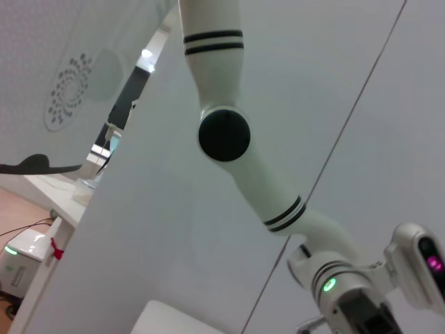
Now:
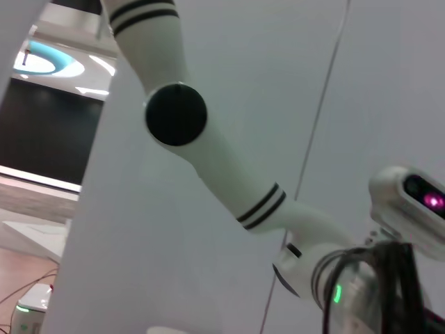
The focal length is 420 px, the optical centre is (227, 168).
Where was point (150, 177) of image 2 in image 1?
[172, 162]
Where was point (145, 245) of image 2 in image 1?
[155, 223]
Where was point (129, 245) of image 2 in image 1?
[140, 220]
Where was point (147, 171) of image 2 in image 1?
[170, 156]
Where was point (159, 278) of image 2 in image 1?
[161, 255]
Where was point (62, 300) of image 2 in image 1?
[70, 257]
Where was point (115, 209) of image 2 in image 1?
[134, 184]
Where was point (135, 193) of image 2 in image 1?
[155, 174]
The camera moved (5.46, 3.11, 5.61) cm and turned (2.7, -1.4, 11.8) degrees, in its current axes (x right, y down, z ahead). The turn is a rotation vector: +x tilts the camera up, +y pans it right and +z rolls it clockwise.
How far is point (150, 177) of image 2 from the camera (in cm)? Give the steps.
In image 1: (172, 162)
Lens distortion: small
Corrected for the turn = (172, 162) rotated by (-2.7, 1.4, -11.8) degrees = (184, 192)
Shift in x = 184 − 150 = 34 px
Pixels from centre = 184 − 227 = -43 px
Depth = (focal length × move right − pixels from centre × move ahead) / shift = (420 × 5.46 − (-43) × 5.61) / 34 = (2293.2 − (-241.23)) / 34 = 2534.43 / 34 = 74.5 cm
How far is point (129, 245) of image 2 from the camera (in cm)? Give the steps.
In image 1: (140, 220)
Lens distortion: small
Corrected for the turn = (140, 220) rotated by (-2.7, 1.4, -11.8) degrees = (164, 256)
Shift in x = 164 − 129 = 35 px
Pixels from centre = 164 − 227 = -63 px
Depth = (focal length × move right − pixels from centre × move ahead) / shift = (420 × 5.46 − (-63) × 5.61) / 35 = (2293.2 − (-353.43)) / 35 = 2646.63 / 35 = 75.6 cm
